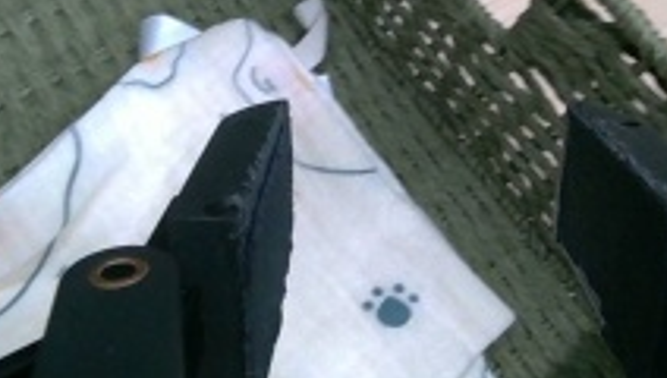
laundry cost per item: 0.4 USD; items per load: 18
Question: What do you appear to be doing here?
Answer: I seem to be reaching with my open gripper to pick up or place a piece of cloth.

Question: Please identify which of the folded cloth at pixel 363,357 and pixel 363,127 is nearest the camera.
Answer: The folded cloth at pixel 363,357

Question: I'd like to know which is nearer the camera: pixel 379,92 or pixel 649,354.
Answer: Pixel 649,354

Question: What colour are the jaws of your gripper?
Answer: The jaws are black.

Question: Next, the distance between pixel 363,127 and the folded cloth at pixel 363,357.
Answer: 0.088 metres

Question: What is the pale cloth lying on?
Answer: The pale cloth is lying on a green woven surface.

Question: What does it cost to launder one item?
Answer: 0.4 USD

